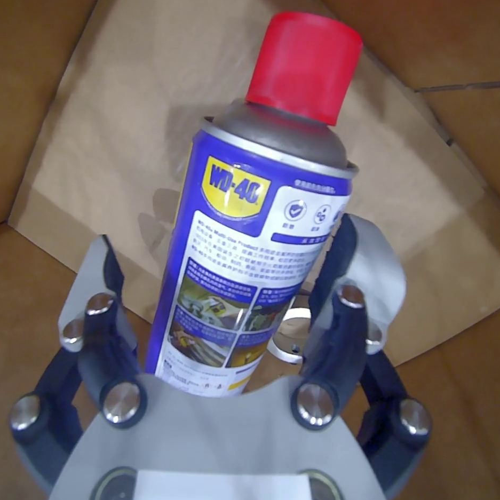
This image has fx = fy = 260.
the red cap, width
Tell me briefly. The red cap: about 31 mm.
